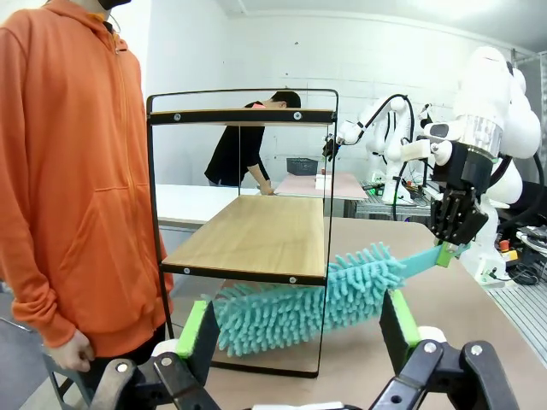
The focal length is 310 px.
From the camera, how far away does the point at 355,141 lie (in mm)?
2028

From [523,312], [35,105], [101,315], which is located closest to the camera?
[35,105]

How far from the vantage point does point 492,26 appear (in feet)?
8.413

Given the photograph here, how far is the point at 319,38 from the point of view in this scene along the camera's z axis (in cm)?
324.2

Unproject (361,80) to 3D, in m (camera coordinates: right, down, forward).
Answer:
(1.024, -1.515, 3.333)

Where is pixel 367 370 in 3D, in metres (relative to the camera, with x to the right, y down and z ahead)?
(0.134, 0.229, 0.387)

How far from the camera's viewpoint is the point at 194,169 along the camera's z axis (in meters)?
2.681

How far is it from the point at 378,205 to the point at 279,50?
2.345 metres

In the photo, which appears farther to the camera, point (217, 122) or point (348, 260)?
point (348, 260)

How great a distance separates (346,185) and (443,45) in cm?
256.2

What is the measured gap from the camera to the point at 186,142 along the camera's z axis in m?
2.483

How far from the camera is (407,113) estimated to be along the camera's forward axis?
1.804 metres

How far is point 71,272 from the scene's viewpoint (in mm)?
445

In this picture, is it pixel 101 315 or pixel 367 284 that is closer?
pixel 367 284

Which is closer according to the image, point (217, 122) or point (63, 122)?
point (217, 122)

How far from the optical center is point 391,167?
77.80 inches

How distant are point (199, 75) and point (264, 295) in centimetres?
266.4

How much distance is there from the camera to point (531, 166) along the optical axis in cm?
299.9

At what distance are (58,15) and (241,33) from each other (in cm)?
340.5

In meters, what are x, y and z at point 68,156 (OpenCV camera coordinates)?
(-0.328, -0.085, 0.416)

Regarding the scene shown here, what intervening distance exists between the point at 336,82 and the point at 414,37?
3.868ft

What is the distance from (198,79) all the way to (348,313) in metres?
2.693

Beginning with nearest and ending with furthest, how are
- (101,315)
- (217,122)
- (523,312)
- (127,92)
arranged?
(217,122) < (101,315) < (127,92) < (523,312)
